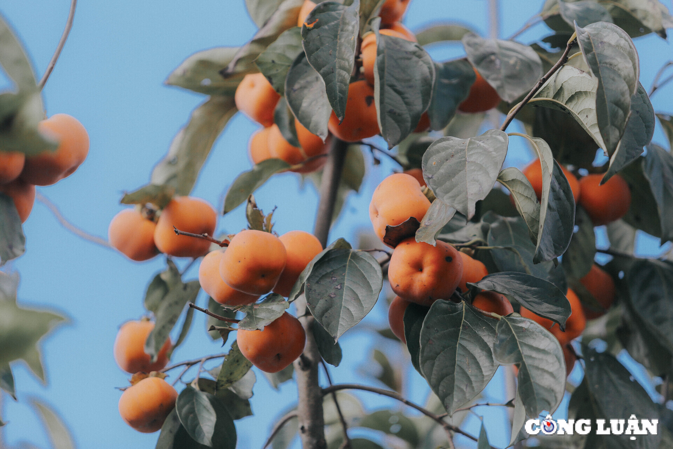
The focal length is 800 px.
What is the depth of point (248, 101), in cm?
97.2
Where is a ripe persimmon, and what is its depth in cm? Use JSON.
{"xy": [424, 270], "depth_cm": 70.2}
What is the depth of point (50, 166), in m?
0.76
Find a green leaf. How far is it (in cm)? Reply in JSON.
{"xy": [610, 76], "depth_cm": 60.3}
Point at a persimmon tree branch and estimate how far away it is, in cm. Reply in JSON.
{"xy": [538, 85], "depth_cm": 68.6}
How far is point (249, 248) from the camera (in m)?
0.73
